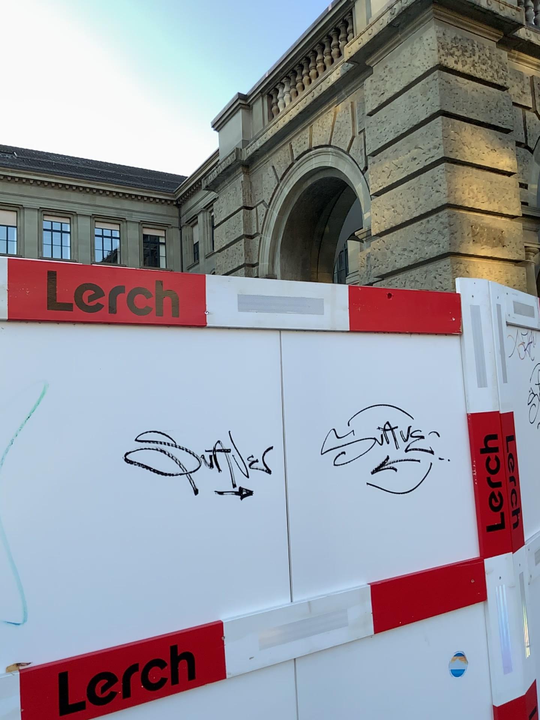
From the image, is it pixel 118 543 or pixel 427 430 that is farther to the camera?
pixel 427 430

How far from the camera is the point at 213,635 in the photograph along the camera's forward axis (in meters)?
1.58

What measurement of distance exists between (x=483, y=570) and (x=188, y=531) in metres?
1.12

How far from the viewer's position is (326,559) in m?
1.81

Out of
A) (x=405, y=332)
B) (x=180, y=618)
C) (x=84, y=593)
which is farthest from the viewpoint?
(x=405, y=332)

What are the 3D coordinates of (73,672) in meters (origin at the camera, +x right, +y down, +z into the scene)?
(-0.46, 0.75, 1.41)

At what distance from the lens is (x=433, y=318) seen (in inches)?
83.0

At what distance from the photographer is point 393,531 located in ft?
6.39

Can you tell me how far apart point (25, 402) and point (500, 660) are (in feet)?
5.98

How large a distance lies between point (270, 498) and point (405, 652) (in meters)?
0.71

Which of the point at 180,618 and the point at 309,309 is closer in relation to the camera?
the point at 180,618

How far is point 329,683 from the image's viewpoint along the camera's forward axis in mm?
1770

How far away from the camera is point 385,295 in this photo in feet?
6.56

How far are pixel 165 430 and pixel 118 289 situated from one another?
15.5 inches

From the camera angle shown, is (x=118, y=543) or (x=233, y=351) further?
(x=233, y=351)

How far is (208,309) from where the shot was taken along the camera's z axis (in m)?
1.69

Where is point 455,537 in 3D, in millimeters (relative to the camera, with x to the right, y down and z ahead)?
(647, 641, 2074)

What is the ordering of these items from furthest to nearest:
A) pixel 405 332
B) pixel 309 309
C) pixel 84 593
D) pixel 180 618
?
pixel 405 332 > pixel 309 309 > pixel 180 618 > pixel 84 593

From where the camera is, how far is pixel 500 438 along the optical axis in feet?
7.12

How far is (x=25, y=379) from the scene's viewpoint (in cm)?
144

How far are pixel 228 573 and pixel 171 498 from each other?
27cm

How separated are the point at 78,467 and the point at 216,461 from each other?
376 millimetres

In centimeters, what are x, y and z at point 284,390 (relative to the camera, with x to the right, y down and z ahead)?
(5, 12, 180)
